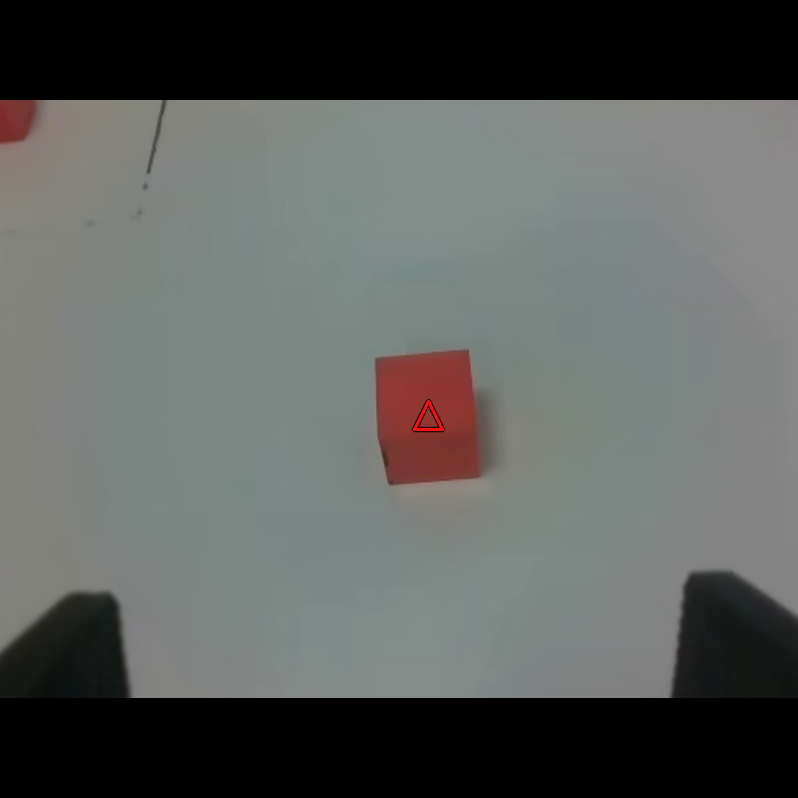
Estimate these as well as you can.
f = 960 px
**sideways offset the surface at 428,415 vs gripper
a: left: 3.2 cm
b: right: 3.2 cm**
b

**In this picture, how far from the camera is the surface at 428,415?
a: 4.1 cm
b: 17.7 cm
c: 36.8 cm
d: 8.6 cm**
c

